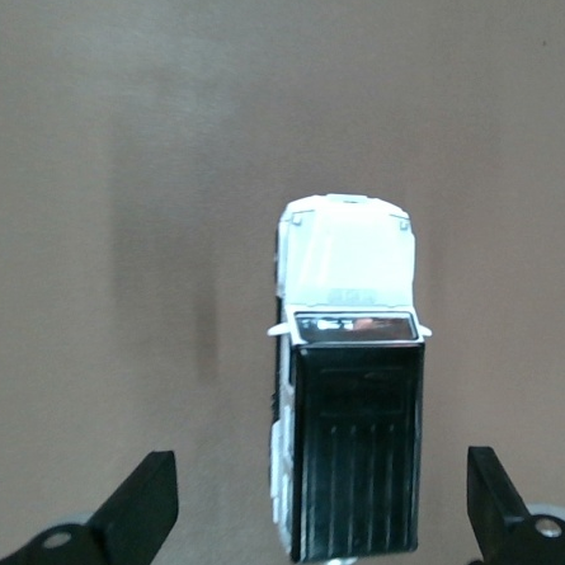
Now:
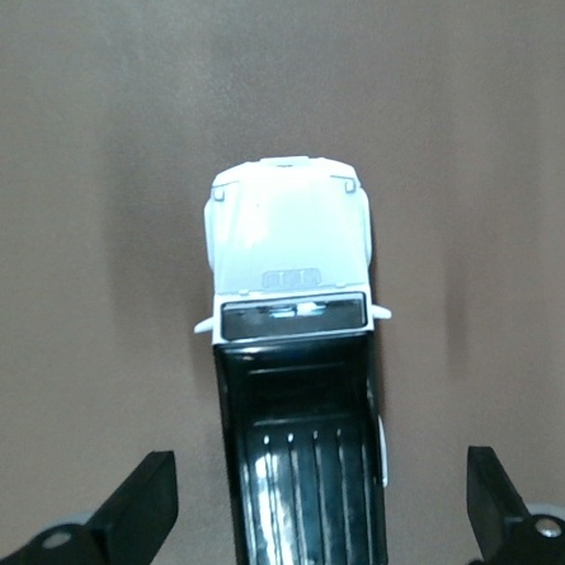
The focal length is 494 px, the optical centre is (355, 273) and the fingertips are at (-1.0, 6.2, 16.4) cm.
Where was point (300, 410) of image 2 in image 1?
[362, 406]
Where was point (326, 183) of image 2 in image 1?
[386, 220]
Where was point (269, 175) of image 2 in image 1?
[339, 209]
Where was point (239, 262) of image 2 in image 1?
[310, 278]
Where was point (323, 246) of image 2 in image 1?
[379, 272]
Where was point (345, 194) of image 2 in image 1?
[400, 231]
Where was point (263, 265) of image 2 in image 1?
[330, 283]
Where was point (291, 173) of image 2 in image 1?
[357, 208]
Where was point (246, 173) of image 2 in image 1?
[319, 204]
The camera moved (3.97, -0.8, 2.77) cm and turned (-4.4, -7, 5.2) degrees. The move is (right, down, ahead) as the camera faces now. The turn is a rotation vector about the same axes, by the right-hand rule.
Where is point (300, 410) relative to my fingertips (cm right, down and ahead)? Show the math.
Match in image 1: (362, 406)
Lens distortion: small
With the camera's turn undone = (362, 406) rotated by (4.4, 7, -5.2) degrees = (432, 363)
Shift in x = 432 − 300 = 132 px
Pixels from centre = 432 − 355 = 77 px
Depth = (focal length × move right − pixels from centre × move ahead) / shift = (494 × 3.97 − 77 × 2.77) / 132 = (1961.18 − 213.29) / 132 = 1747.89 / 132 = 13.2 cm
Right of the camera = (x − centre x) × depth / focal length = (300 − 355) × 13.2 / 494 = -1.5 cm
Down from the camera = (y − centre y) × depth / focal length = (410 − 273) × 13.2 / 494 = 3.7 cm
Offset = (right, down, depth) − fingertips = (-1.5, 3.7, 13.2) − (-1.0, 6.2, 16.4) = (-0.5, -2.5, -3.2) cm
If I closed now, would that point be between the fingertips? no
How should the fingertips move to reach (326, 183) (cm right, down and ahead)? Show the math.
Match in image 1: (386, 220)
Lens distortion: small
With the camera's turn undone = (386, 220) rotated by (4.4, 7, -5.2) degrees = (441, 175)
Shift in x = 441 − 326 = 115 px
Pixels from centre = 441 − 355 = 86 px
Depth = (focal length × move right − pixels from centre × move ahead) / shift = (494 × 3.97 − 86 × 2.77) / 115 = (1961.18 − 238.22) / 115 = 1722.96 / 115 = 15.0 cm
Right of the camera = (x − centre x) × depth / focal length = (326 − 355) × 15.0 / 494 = -0.9 cm
Down from the camera = (y − centre y) × depth / focal length = (183 − 273) × 15.0 / 494 = -2.7 cm
Offset = (right, down, depth) − fingertips = (-0.9, -2.7, 15.0) − (-1.0, 6.2, 16.4) = (0.1, -8.9, -1.4) cm
If I closed now, would that point be between the fingertips? no
